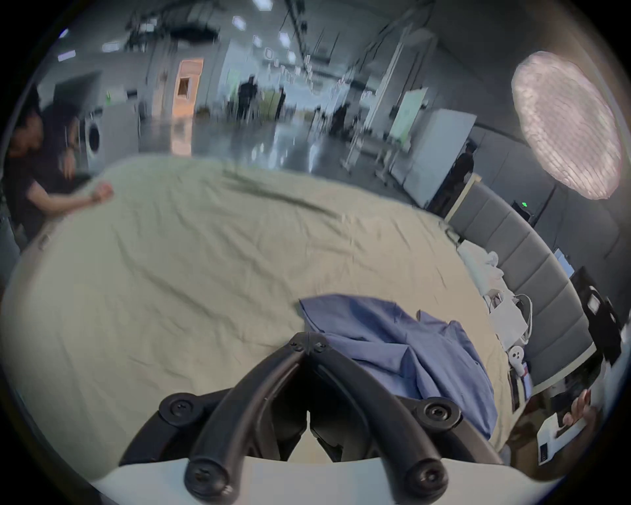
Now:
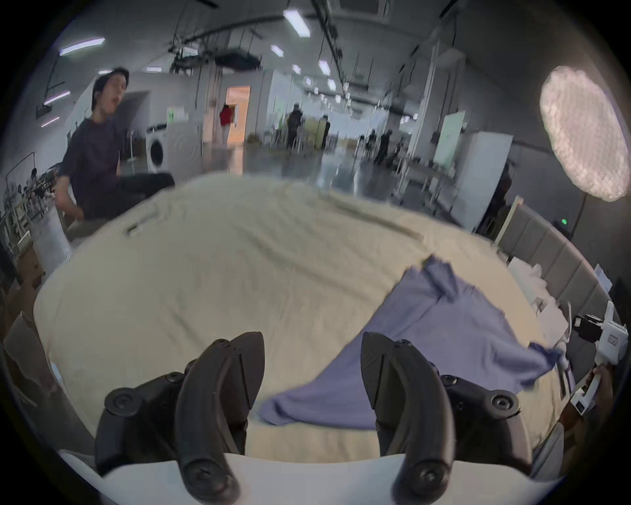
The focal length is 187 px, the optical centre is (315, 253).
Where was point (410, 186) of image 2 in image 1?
[362, 158]
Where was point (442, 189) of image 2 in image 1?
[396, 161]
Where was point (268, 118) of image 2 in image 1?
[220, 90]
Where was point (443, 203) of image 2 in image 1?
[396, 174]
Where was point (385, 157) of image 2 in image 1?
[341, 129]
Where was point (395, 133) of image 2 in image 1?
[353, 107]
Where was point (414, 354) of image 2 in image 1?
on the gripper
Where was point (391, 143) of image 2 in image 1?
[348, 115]
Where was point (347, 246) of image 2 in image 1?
[219, 237]
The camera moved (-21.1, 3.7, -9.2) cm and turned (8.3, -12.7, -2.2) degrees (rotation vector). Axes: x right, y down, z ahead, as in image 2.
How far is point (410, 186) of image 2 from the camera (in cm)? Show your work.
In image 1: (362, 158)
Lens distortion: too large to triangulate
Depth ≈ 427.9 cm
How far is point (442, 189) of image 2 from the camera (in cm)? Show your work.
In image 1: (396, 161)
Lens distortion: too large to triangulate
Depth ≈ 352.5 cm
